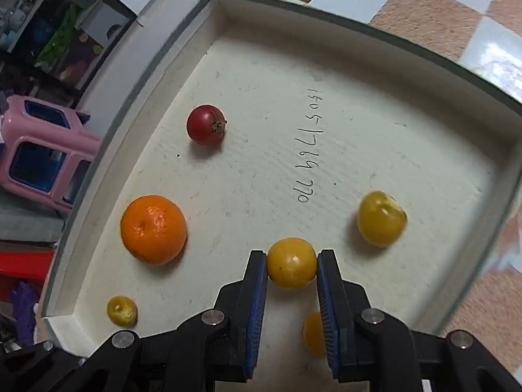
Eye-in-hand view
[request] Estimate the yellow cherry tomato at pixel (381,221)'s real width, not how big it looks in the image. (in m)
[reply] Close to 0.022 metres.
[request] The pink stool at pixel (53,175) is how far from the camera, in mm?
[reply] Estimated at 947 millimetres.
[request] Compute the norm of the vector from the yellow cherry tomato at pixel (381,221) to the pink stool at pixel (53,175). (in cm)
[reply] That's roughly 130.8 centimetres.
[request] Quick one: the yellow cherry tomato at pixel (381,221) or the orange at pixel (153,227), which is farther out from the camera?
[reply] The orange is farther.
